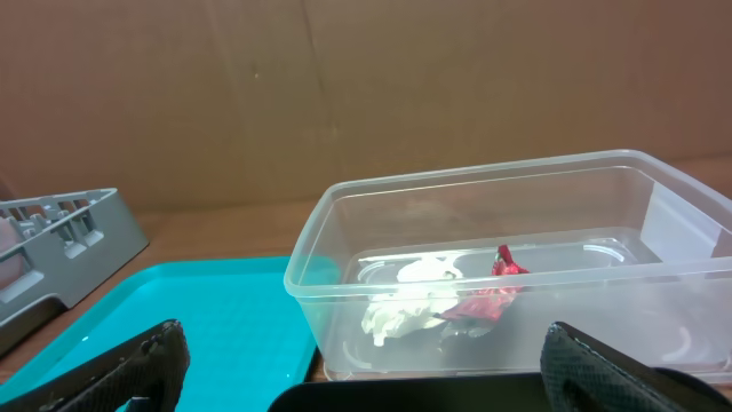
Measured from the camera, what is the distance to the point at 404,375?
29.1cm

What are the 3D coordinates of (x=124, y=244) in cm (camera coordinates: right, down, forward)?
(-36.9, 6.2, 57.0)

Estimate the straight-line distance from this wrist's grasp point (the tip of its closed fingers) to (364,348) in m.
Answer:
0.20

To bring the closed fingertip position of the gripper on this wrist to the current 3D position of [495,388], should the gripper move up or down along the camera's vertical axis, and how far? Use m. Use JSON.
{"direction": "down", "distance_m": 0.084}

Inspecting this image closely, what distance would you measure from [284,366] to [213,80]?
0.46 meters

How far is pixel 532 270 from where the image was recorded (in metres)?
0.38

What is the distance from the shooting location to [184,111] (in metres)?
0.62

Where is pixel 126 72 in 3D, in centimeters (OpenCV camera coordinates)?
(-38.8, -21.6, 60.4)

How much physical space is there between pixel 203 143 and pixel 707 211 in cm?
66.2

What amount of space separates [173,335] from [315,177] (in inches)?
22.22

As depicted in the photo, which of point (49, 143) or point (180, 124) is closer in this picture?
point (180, 124)

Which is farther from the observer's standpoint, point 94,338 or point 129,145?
point 129,145

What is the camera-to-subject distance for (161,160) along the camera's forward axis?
0.68 metres

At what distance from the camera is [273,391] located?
30.6cm

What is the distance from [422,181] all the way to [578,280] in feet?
0.65

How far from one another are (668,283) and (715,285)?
28 millimetres

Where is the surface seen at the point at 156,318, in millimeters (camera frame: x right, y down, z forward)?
(-238, 132, 425)

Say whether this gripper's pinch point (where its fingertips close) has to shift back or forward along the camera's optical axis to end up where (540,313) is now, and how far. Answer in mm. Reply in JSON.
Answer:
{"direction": "forward", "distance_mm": 147}

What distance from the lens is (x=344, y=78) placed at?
56.0 centimetres

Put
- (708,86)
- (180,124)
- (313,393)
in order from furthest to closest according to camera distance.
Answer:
(180,124) → (708,86) → (313,393)

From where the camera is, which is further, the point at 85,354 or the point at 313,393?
the point at 85,354

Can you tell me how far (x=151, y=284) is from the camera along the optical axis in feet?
1.62

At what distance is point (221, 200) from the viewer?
69.8 centimetres

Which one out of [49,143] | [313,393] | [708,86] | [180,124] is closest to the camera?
[313,393]

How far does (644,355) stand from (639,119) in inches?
15.94

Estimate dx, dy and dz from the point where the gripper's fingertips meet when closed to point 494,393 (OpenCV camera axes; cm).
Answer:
(8.6, 8.8, 14.5)

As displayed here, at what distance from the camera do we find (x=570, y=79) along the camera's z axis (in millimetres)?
518
